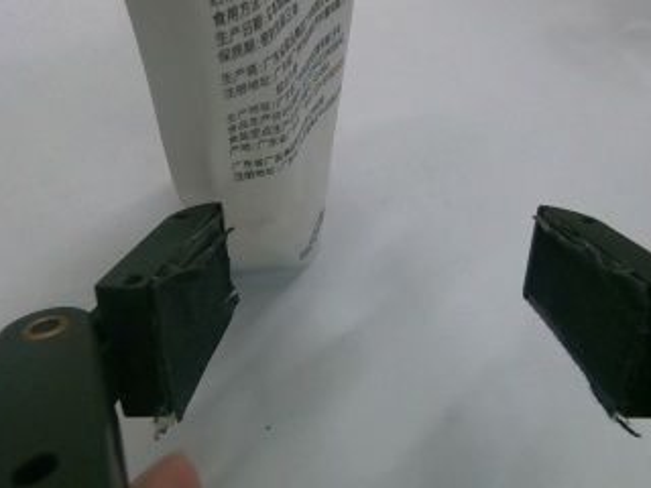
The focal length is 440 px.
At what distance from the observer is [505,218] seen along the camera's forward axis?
174 millimetres

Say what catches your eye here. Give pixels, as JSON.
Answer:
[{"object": "white pouch", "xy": [257, 112]}]

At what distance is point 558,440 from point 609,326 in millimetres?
66

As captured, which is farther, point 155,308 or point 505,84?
point 505,84

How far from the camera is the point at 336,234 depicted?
0.16m

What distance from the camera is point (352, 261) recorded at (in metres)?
0.15

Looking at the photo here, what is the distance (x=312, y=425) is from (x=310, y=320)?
0.102 ft

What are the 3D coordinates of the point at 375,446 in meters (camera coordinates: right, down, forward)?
(0.013, 0.054, 0.117)

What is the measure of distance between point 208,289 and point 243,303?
0.05 metres

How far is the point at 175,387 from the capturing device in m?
0.08

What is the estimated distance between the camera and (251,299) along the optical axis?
0.14 m

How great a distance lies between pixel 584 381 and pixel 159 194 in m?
0.15

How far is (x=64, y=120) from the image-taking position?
0.17 m

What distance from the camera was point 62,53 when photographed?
0.636ft

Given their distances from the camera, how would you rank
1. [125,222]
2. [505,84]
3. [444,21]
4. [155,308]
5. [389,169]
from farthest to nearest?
1. [444,21]
2. [505,84]
3. [389,169]
4. [125,222]
5. [155,308]

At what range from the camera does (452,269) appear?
0.508 ft

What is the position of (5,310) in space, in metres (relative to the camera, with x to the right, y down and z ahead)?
(-0.089, 0.018, 0.127)

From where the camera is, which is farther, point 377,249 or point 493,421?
point 377,249
